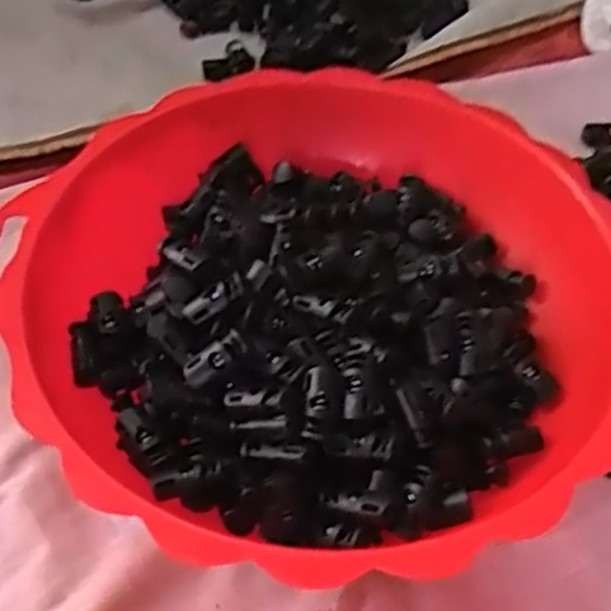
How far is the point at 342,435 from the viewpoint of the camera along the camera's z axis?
0.290 m

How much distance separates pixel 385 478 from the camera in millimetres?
292

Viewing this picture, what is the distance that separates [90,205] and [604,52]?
0.347 metres

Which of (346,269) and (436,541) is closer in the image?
(436,541)

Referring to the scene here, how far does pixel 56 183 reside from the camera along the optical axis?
341mm

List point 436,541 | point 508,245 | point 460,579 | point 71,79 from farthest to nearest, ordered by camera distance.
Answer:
point 71,79, point 508,245, point 460,579, point 436,541

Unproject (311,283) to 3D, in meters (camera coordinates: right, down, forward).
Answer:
(0.003, -0.008, 0.325)

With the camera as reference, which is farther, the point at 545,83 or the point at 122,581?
the point at 545,83

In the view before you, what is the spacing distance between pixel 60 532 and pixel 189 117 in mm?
192

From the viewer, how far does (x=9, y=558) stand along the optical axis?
12.41 inches

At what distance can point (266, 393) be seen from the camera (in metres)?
0.292

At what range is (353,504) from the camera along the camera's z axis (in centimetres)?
28.0

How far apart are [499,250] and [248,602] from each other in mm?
199

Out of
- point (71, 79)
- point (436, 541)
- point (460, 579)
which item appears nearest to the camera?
point (436, 541)

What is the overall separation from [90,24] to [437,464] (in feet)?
1.207

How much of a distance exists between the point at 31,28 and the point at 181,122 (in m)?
0.184

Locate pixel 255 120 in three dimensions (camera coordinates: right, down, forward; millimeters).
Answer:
(-23, -86, 389)

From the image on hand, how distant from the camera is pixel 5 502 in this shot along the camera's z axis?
1.073ft

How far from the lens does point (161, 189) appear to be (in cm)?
38.0

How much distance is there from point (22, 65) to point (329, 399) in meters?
0.314

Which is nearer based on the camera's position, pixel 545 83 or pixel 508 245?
pixel 508 245

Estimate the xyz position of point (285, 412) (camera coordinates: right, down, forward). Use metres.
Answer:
(-0.007, 0.039, 0.289)

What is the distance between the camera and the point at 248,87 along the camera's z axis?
0.387m
